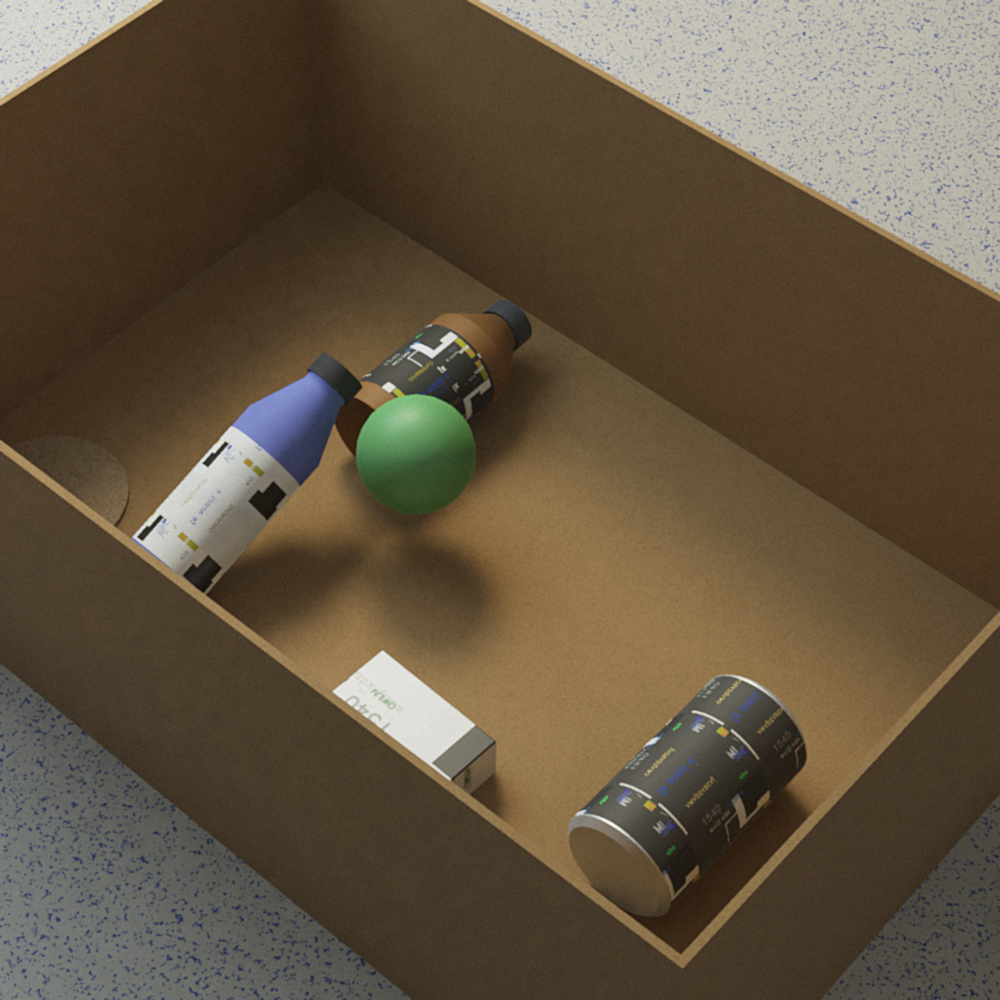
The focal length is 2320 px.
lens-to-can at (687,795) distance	1.15 m
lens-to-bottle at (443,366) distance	1.35 m
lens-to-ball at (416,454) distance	1.26 m
